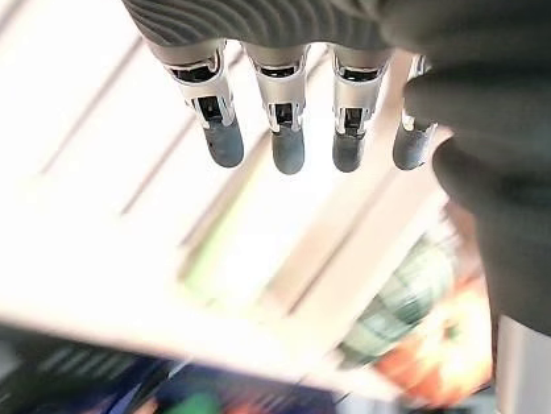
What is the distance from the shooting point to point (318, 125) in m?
0.449

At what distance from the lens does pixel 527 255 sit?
64 mm

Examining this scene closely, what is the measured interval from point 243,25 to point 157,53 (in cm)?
3.3

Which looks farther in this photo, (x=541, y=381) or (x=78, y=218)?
(x=78, y=218)

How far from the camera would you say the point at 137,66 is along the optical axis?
375 millimetres

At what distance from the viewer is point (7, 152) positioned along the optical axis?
1.110 ft

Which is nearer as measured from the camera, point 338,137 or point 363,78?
point 363,78

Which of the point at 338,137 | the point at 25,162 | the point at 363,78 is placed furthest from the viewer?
the point at 25,162

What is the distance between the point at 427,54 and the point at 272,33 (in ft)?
0.129

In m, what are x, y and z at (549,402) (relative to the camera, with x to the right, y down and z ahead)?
(0.055, 0.039, 0.074)

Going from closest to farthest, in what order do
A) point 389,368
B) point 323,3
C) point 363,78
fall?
point 323,3 → point 363,78 → point 389,368

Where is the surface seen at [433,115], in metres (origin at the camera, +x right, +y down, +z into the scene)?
(0.027, -0.015, 0.071)

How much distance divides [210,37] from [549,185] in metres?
0.076

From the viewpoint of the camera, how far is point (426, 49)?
6.5 cm

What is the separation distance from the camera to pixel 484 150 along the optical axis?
0.064 meters

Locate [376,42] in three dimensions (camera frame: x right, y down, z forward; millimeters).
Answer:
(23, -36, 95)

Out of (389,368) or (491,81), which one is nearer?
(491,81)

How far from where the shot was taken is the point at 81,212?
14.40 inches

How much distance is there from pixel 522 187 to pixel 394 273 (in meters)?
0.431

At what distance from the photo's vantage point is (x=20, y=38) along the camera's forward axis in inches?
13.01

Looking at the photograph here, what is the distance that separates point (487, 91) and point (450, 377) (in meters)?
0.692

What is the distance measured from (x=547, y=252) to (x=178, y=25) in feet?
0.280

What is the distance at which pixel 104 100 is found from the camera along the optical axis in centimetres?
37.0
